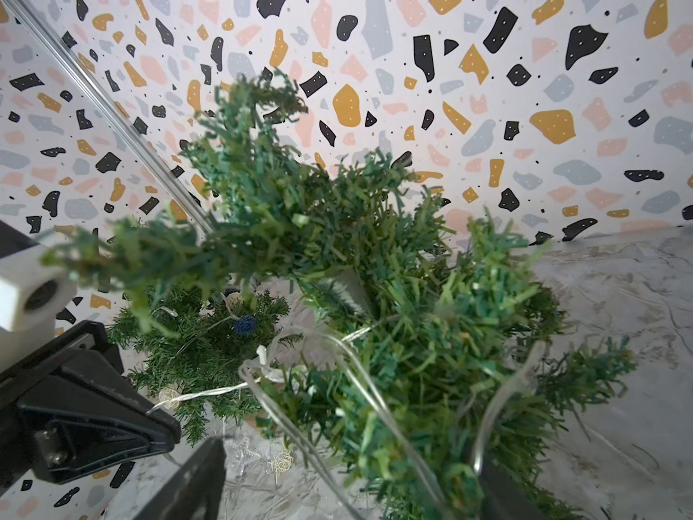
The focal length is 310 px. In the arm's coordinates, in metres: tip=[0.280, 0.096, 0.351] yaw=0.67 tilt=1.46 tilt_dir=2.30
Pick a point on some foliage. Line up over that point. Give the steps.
Foliage: at (194, 360)
Spot straight below the gripper: (346, 460)
Error right in the image ≈ -0.296 m
Error up in the image ≈ 0.251 m
Image right, in the arm's axes = (cos(yaw), sin(yaw)) = (cos(0.67), sin(0.67)) = (0.784, 0.621)
Image up, in the arm's axes = (-sin(yaw), cos(yaw)) = (-0.621, 0.784)
Move = error right × image right + error up × image up = -0.296 × (0.784, 0.621) + 0.251 × (-0.621, 0.784) = (-0.388, 0.013) m
Target = tip + move = (0.280, 0.096) + (-0.388, 0.013) = (-0.108, 0.109) m
Length of the move = √((-0.388)² + 0.013²) = 0.388 m
Lined up to begin with (within 0.02 m)? 0.388 ≥ 0.02, so no
